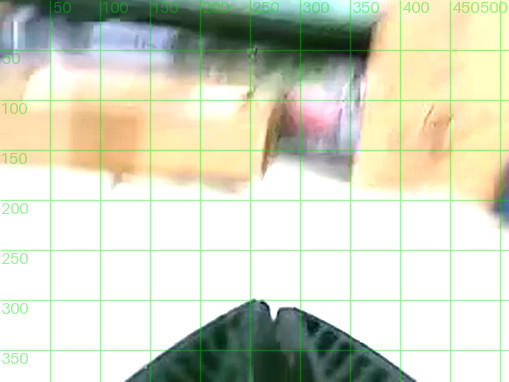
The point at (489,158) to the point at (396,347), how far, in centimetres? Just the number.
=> 15.3
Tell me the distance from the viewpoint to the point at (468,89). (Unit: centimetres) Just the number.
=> 52.5
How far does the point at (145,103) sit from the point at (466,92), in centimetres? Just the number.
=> 22.2
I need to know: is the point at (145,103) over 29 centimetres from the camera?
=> Yes.
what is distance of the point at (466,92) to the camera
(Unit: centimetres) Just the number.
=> 52.6
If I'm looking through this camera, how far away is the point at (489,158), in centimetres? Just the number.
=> 53.7
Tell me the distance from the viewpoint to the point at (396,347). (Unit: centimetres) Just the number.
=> 54.0
